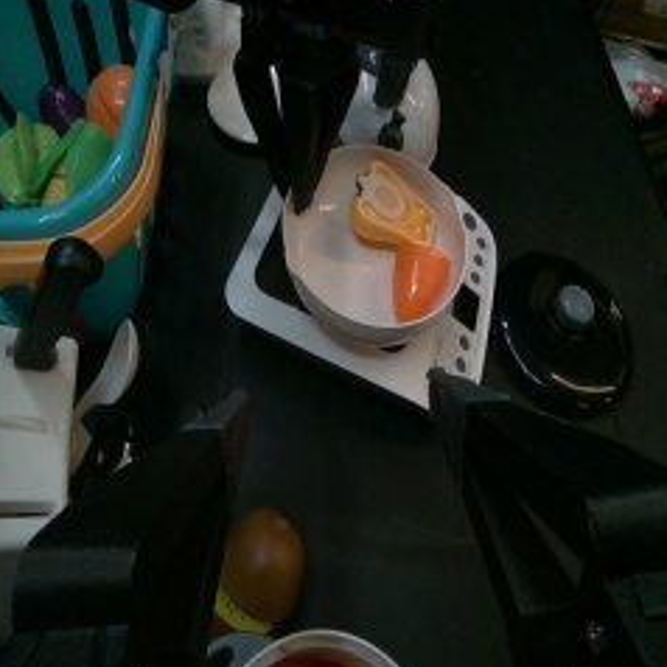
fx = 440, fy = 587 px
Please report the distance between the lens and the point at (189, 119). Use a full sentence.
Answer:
The point at (189, 119) lies at roughly 40.9 cm from the camera.
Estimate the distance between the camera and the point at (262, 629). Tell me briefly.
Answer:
The camera depth at the point at (262, 629) is 21.3 cm.
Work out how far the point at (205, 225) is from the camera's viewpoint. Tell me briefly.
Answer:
The camera depth at the point at (205, 225) is 35.8 cm.
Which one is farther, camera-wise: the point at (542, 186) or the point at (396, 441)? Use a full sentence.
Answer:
Between the point at (542, 186) and the point at (396, 441), the one lying at greater depth is the point at (542, 186).
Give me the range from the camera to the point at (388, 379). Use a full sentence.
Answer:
The distance from the camera to the point at (388, 379) is 28.2 cm.
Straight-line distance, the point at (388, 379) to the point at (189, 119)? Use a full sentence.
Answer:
Taking depth into account, the point at (388, 379) and the point at (189, 119) are 27.4 cm apart.
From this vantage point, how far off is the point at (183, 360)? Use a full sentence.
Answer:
The photo places the point at (183, 360) at a depth of 30.8 cm.
